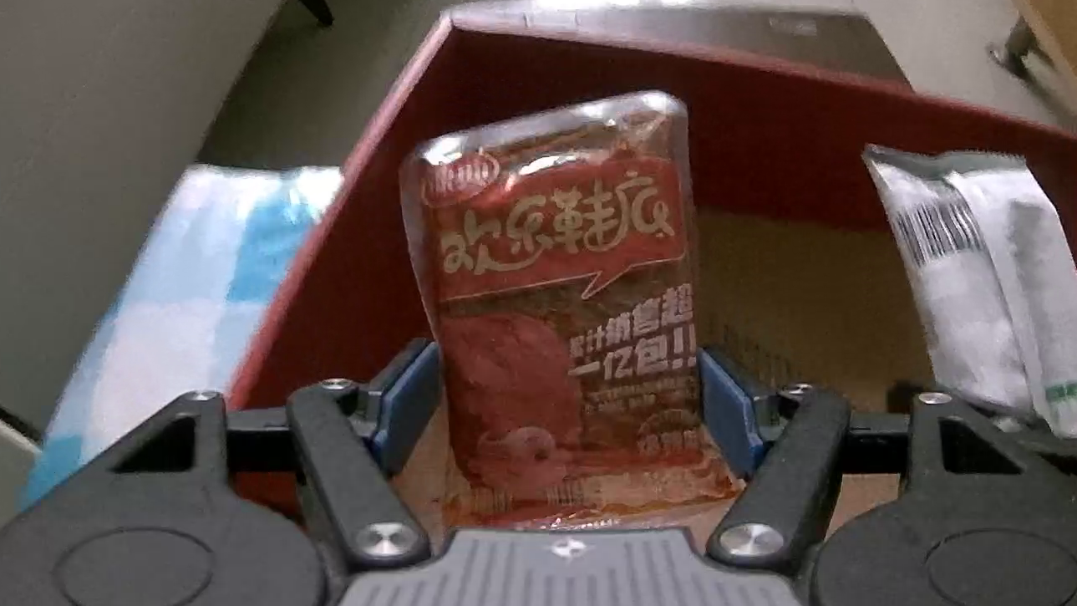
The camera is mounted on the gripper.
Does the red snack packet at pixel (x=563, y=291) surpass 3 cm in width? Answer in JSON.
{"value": true}
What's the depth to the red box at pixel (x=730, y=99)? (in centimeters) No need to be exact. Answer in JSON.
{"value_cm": 22}
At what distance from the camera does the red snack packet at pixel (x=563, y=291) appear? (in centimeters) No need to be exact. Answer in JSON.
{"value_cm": 15}
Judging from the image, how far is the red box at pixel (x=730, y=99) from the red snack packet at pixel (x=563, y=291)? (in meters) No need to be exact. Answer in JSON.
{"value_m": 0.11}
